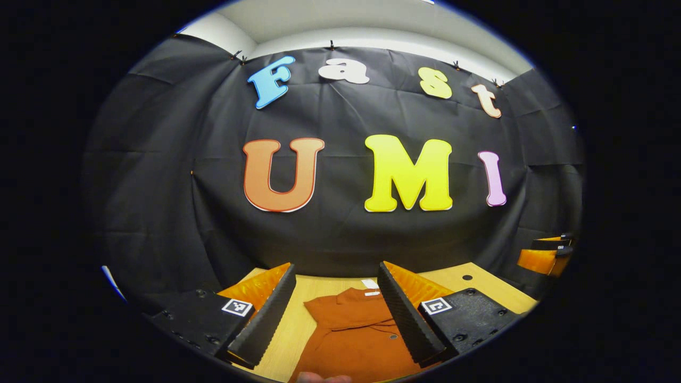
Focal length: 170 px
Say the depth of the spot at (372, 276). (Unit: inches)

The depth is 23.4 in.

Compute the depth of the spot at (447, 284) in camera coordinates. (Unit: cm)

Roughly 46.5 cm.

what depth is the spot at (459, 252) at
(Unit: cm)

56.5 cm from the camera.

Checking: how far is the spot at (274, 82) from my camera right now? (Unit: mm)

Estimated at 565 mm.

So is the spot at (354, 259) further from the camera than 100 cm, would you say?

no

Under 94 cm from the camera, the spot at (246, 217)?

yes

